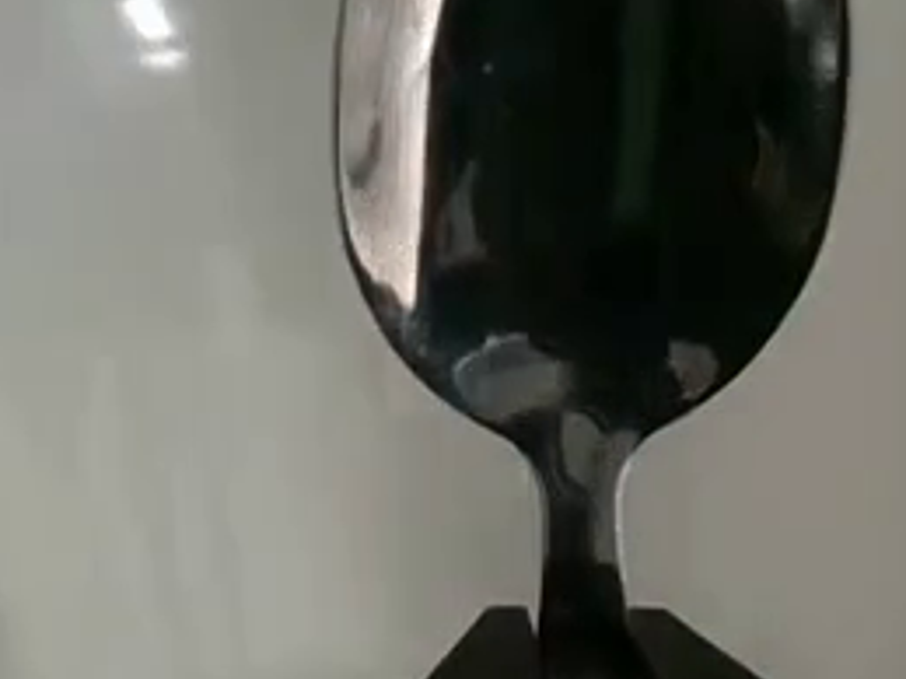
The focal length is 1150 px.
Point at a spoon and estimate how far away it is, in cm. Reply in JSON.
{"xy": [589, 33], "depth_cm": 10.1}
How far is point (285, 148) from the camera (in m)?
0.17
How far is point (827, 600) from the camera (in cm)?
22.1
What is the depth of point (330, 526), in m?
0.20
